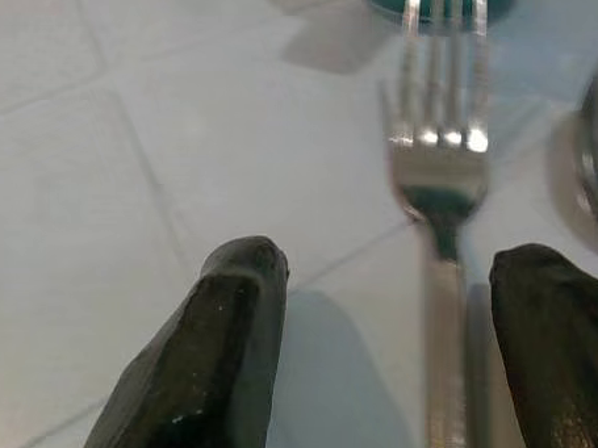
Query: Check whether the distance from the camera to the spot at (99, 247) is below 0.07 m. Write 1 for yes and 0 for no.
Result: 0
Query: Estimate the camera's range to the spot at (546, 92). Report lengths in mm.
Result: 154 mm
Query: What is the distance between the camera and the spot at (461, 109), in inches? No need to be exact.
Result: 6 in
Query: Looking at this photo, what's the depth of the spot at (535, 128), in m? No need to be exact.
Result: 0.14 m
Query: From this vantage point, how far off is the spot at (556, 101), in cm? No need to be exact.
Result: 15 cm
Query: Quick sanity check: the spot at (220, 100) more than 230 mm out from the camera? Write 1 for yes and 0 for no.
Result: 0
